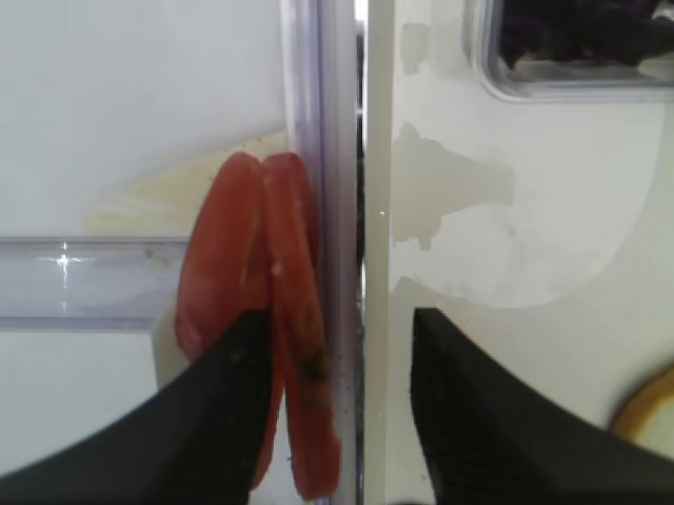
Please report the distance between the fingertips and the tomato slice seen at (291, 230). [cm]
3.1 cm
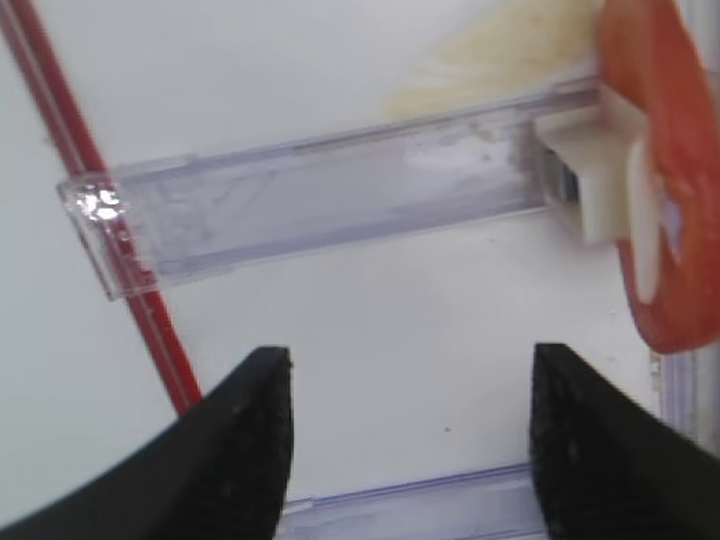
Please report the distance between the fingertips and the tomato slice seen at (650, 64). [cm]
8.3 cm
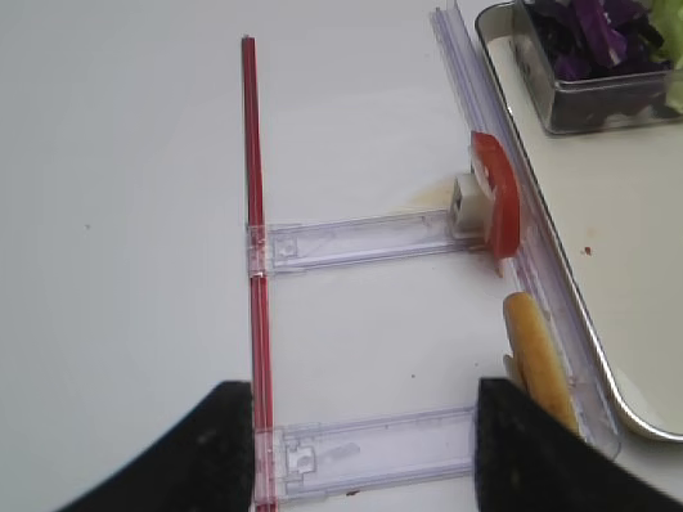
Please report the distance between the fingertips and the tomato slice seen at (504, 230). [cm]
25.6 cm
